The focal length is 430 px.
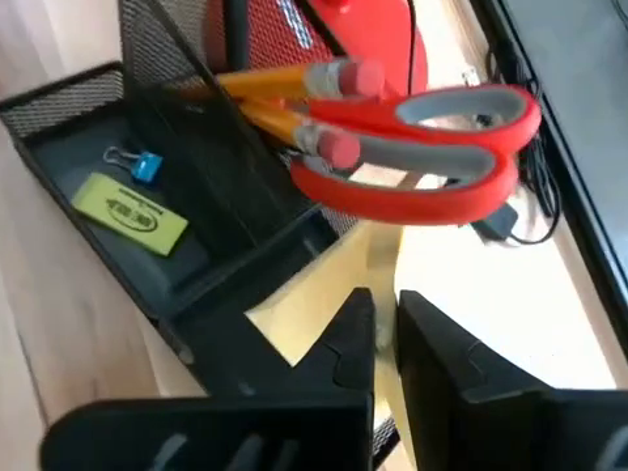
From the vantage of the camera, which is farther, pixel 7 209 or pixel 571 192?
pixel 571 192

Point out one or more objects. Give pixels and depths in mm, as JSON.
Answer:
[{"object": "blue clip", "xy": [140, 164], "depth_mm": 216}]

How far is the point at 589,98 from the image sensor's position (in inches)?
78.54

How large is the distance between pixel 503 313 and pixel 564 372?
0.222ft

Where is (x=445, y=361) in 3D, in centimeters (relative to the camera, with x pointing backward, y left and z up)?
(-6.6, -2.1, -2.0)

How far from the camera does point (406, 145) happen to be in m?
0.119

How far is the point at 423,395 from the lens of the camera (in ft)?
0.234

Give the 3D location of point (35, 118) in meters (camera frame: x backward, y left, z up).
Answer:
(-0.199, 0.124, 0.052)

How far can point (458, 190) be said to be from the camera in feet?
0.329

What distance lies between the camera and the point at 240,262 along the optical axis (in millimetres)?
204

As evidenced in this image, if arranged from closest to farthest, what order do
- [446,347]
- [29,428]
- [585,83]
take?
1. [446,347]
2. [29,428]
3. [585,83]

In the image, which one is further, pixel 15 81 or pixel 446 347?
pixel 15 81

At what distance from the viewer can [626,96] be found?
212.2cm

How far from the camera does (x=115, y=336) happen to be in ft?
0.645

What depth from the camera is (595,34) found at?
2156mm

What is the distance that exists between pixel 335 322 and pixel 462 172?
5.5 centimetres

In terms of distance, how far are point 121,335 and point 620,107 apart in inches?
103.64

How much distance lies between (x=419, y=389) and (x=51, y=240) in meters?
0.186
